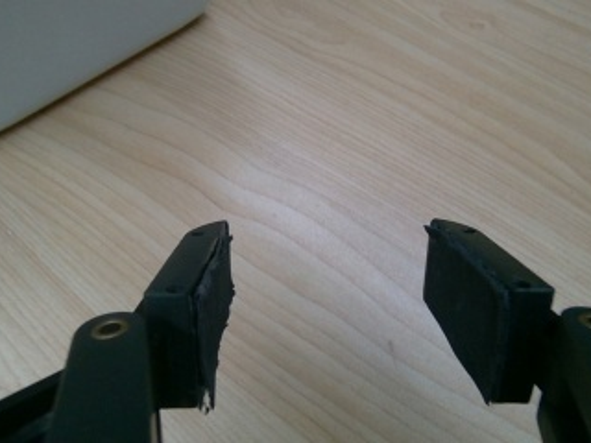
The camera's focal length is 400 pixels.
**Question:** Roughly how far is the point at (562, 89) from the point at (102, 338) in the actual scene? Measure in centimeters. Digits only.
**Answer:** 25.5

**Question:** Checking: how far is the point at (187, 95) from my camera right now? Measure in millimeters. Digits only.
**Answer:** 217

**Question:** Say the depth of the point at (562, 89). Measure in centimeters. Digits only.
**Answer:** 22.0

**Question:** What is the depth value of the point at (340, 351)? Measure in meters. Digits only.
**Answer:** 0.160

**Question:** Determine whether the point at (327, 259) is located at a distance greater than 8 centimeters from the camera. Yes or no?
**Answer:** Yes.

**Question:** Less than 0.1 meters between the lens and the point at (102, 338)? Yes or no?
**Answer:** Yes.

